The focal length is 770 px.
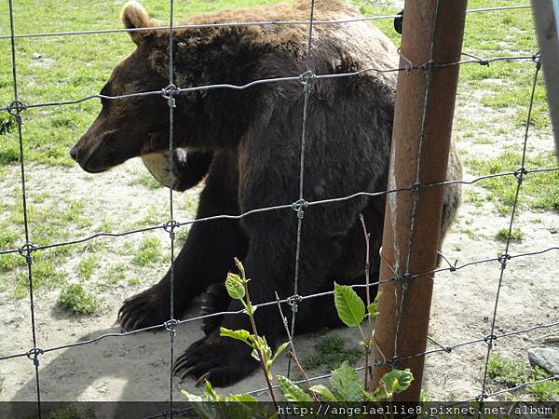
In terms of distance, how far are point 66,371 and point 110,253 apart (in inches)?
51.6

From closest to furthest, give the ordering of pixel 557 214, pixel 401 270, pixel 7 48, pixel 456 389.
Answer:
pixel 401 270
pixel 456 389
pixel 557 214
pixel 7 48

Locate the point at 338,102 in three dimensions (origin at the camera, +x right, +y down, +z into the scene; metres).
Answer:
(0.29, -0.52, 3.78)

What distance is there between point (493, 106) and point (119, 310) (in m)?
5.07

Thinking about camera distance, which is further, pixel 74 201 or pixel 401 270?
pixel 74 201

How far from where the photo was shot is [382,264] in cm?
284

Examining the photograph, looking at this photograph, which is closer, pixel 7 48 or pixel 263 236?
pixel 263 236

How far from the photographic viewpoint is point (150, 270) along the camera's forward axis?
4.85 meters

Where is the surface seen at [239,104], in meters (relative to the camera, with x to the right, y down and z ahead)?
(-0.20, -0.52, 3.82)

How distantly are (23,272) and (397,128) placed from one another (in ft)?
9.72

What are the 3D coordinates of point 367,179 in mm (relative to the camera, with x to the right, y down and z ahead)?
(441, -152, 3850)

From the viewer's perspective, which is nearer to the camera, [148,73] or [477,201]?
[148,73]

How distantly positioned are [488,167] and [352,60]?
303cm

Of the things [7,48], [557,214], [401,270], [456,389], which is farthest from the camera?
[7,48]

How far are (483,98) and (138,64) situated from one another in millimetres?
5234

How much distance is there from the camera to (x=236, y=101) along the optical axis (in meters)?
3.82

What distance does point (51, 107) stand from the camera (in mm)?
7723

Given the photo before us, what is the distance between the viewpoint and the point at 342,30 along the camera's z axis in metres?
3.90

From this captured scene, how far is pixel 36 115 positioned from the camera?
24.6 feet

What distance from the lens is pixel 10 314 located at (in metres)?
4.29

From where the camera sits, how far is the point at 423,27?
8.23ft

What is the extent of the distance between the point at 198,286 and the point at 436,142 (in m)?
2.33

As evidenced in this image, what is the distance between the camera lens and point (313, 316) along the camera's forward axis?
4.20 m
